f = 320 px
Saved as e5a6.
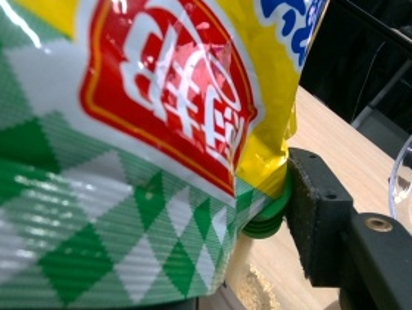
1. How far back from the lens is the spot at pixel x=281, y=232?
10.2 inches
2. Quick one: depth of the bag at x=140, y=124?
1.9 inches
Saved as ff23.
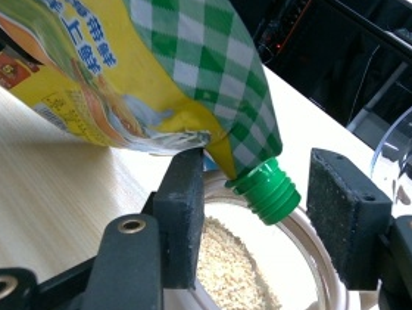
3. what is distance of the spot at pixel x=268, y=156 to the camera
3.9 inches
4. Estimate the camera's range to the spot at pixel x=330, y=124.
20.0 inches
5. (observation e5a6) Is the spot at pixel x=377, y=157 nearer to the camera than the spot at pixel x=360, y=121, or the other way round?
the spot at pixel x=377, y=157
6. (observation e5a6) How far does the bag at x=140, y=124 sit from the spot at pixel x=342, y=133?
19.1 inches
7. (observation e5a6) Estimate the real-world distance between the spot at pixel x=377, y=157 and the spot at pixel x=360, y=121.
50.2 inches
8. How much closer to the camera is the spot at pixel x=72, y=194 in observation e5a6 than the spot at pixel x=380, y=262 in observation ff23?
1.1 inches
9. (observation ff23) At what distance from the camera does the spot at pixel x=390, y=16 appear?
62.3 inches
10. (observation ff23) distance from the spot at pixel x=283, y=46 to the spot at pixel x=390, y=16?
24.9 inches
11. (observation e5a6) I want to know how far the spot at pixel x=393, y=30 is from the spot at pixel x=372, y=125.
24.0 inches
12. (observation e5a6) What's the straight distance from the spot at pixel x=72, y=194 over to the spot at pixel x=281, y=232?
9.4 inches
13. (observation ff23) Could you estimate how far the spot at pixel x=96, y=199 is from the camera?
8.5 inches
